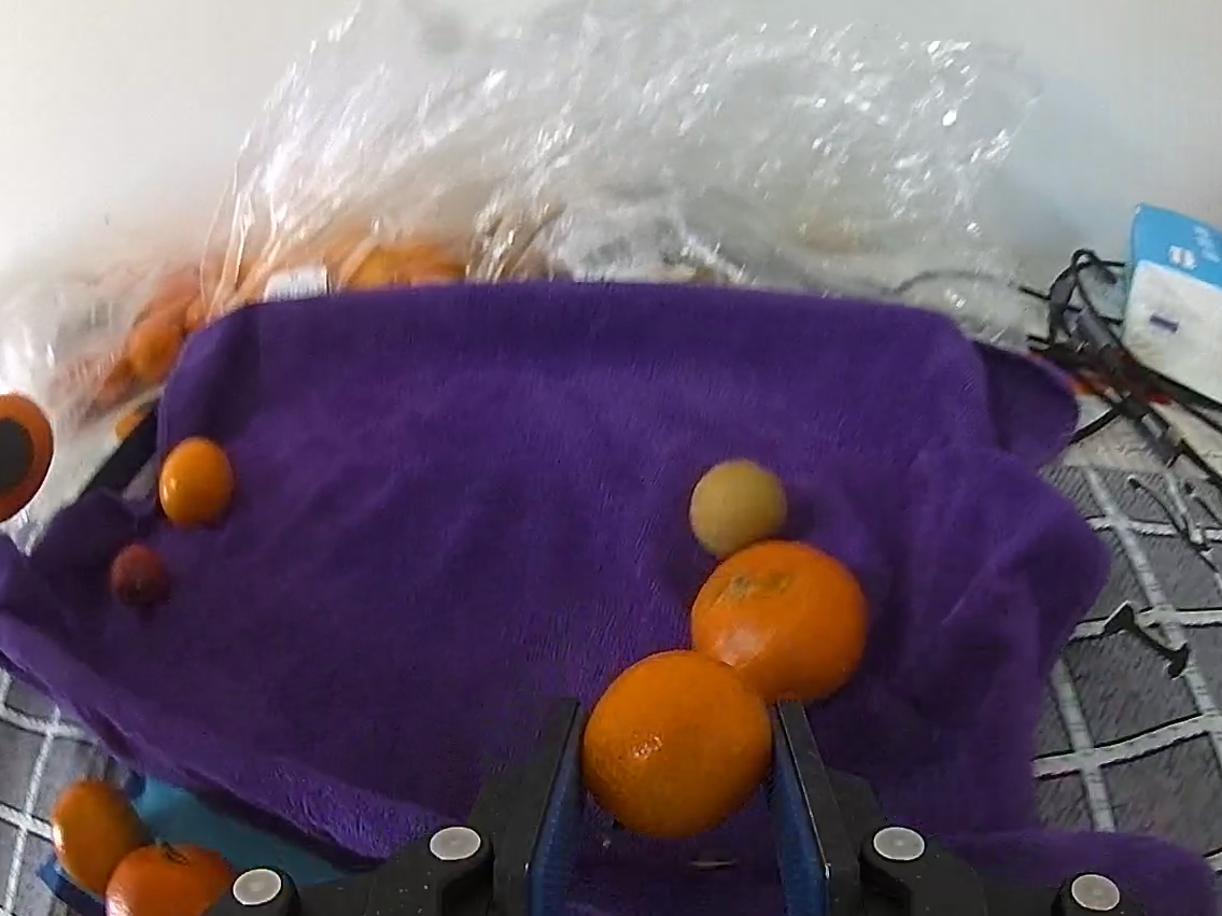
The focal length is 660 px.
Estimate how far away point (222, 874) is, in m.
0.112
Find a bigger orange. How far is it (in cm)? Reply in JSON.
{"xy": [783, 620], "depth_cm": 14.2}
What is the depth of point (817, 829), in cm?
7.9
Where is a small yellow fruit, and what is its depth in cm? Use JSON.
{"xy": [738, 507], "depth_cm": 17.6}
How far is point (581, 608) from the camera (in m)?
0.181
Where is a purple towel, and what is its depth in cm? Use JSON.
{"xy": [490, 464], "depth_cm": 22.3}
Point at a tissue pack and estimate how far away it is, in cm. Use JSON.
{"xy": [1203, 324], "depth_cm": 22.8}
